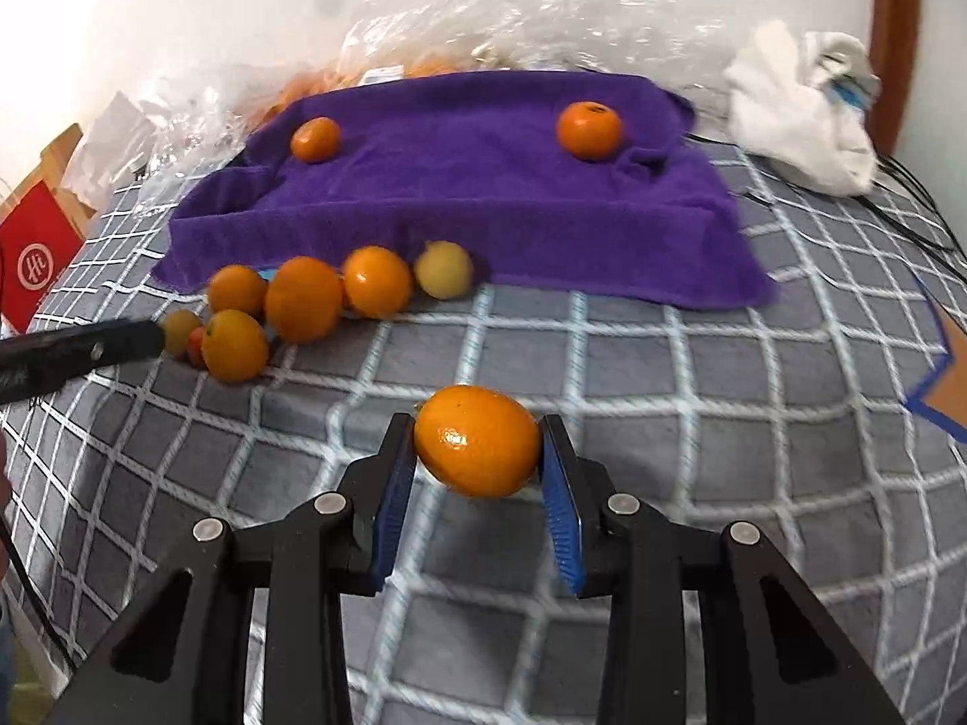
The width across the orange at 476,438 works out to 3.5 centimetres.
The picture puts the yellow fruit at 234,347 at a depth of 15.8 centimetres.
